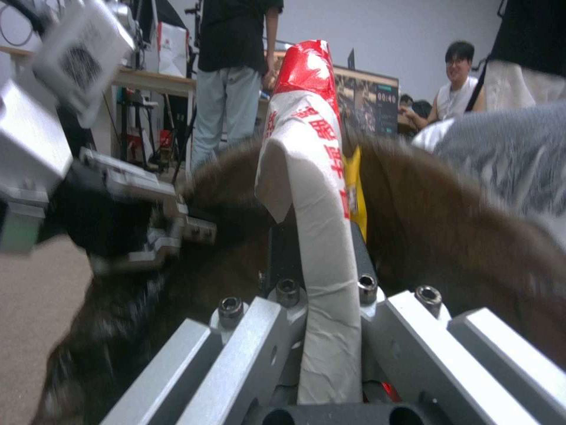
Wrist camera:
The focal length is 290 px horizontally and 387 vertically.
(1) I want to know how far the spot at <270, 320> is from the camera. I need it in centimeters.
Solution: 8.4
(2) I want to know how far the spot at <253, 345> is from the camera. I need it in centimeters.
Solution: 7.8
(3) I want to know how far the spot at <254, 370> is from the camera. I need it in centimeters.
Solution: 7.1
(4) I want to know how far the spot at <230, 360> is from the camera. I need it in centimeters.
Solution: 7.3
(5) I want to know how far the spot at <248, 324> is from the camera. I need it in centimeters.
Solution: 8.3
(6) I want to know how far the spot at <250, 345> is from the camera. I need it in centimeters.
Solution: 7.8
